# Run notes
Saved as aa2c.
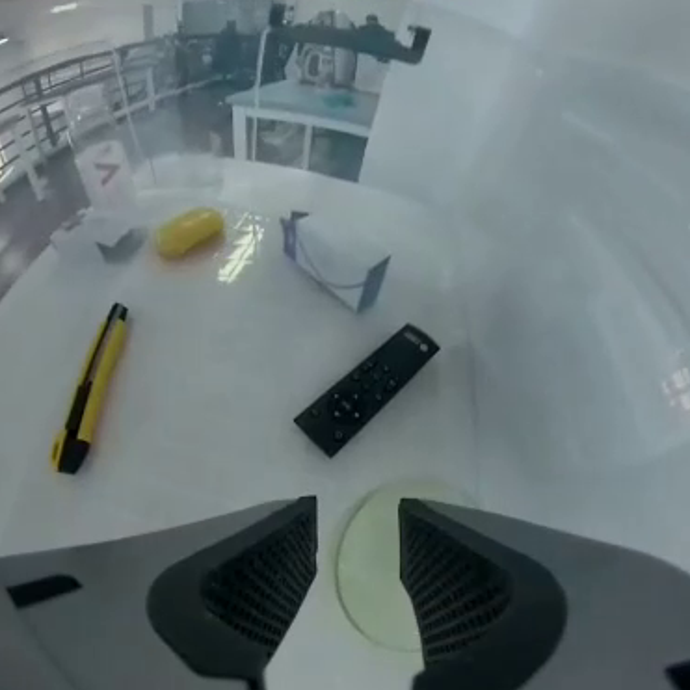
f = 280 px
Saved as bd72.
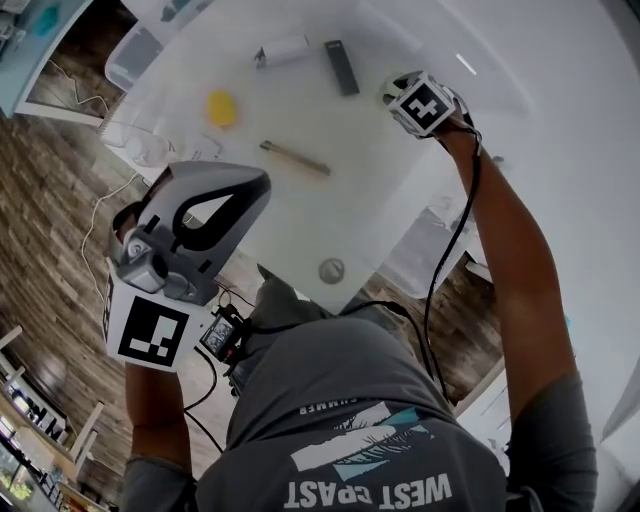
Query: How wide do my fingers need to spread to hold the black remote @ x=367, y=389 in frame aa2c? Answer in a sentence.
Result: Edge to edge, the black remote @ x=367, y=389 in frame aa2c spans 1.8 inches.
